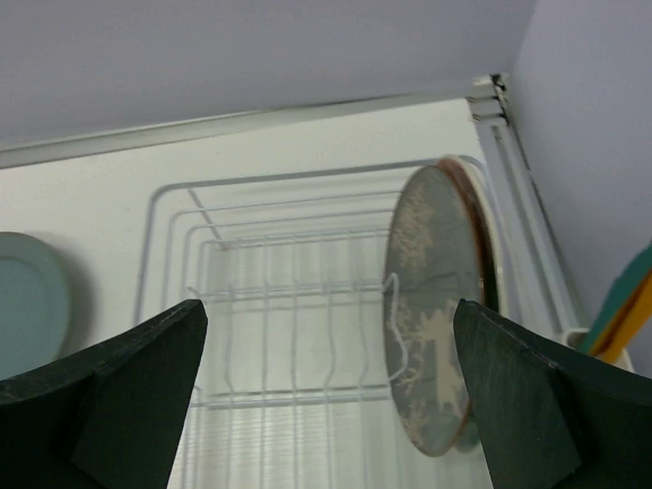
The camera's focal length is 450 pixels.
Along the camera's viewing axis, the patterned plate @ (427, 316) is 35 centimeters out.
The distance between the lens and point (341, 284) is 47 centimeters.
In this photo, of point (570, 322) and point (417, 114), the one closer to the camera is point (570, 322).
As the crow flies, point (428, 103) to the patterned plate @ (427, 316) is 32 centimeters.
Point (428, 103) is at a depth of 56 centimeters.
